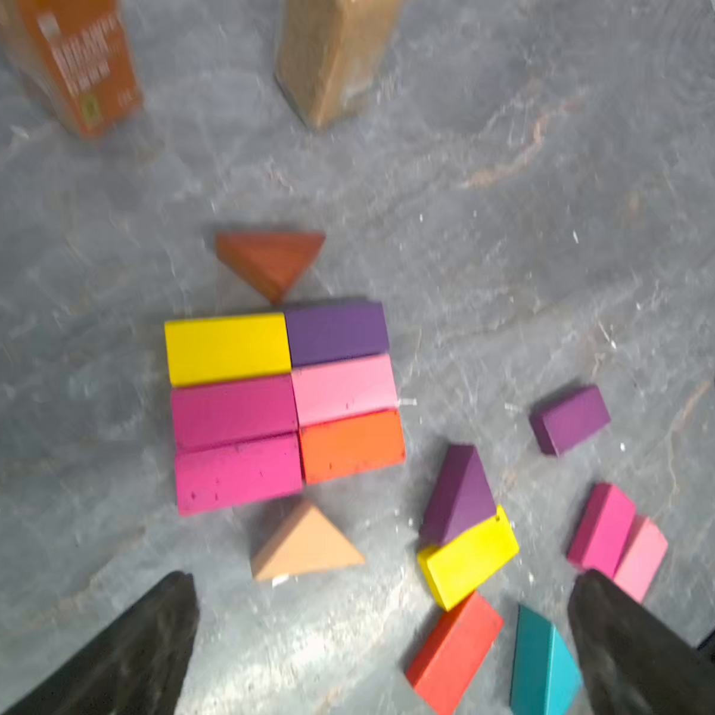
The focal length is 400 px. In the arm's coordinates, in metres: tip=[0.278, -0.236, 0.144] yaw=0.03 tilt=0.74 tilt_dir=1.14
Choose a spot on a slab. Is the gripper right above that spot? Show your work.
Slab: at (346, 388)
Where the gripper would land: (291, 507)
Error right in the image ≈ 0.030 m
Error up in the image ≈ 0.060 m
Image right, in the arm's axes = (cos(yaw), sin(yaw)) = (cos(0.03), sin(0.03)) = (1.000, 0.030)
Image up, in the arm's axes = (-sin(yaw), cos(yaw)) = (-0.030, 1.000)
Move = error right * image right + error up * image up = 0.030 * (1.000, 0.030) + 0.060 * (-0.030, 1.000) = (0.028, 0.061) m
Target = tip + move = (0.278, -0.236) + (0.028, 0.061) = (0.306, -0.175) m
Length of the move = sqrt(0.028^2 + 0.061^2) = 0.067 m
Lined up (within 0.02 m)? 0.067 >= 0.02, so no
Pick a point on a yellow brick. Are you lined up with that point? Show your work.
Yellow brick: at (457, 564)
Where the gripper would land: (291, 507)
Error right in the image ≈ 0.099 m
Error up in the image ≈ -0.036 m
Image right, in the arm's axes = (cos(yaw), sin(yaw)) = (cos(0.03), sin(0.03)) = (1.000, 0.030)
Image up, in the arm's axes = (-sin(yaw), cos(yaw)) = (-0.030, 1.000)
Move = error right * image right + error up * image up = 0.099 * (1.000, 0.030) + (-0.036) * (-0.030, 1.000) = (0.100, -0.033) m
Target = tip + move = (0.278, -0.236) + (0.100, -0.033) = (0.378, -0.269) m
Length of the move = sqrt(0.100^2 + (-0.033)^2) = 0.105 m
Lined up (within 0.02 m)? 0.105 >= 0.02, so no
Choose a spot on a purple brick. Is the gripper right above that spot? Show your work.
Purple brick: at (572, 418)
Where the gripper would land: (291, 507)
Error right in the image ≈ 0.197 m
Error up in the image ≈ 0.046 m
Image right, in the arm's axes = (cos(yaw), sin(yaw)) = (cos(0.03), sin(0.03)) = (1.000, 0.030)
Image up, in the arm's axes = (-sin(yaw), cos(yaw)) = (-0.030, 1.000)
Move = error right * image right + error up * image up = 0.197 * (1.000, 0.030) + 0.046 * (-0.030, 1.000) = (0.196, 0.052) m
Target = tip + move = (0.278, -0.236) + (0.196, 0.052) = (0.474, -0.184) m
Length of the move = sqrt(0.196^2 + 0.052^2) = 0.203 m
Lined up (within 0.02 m)? 0.203 >= 0.02, so no
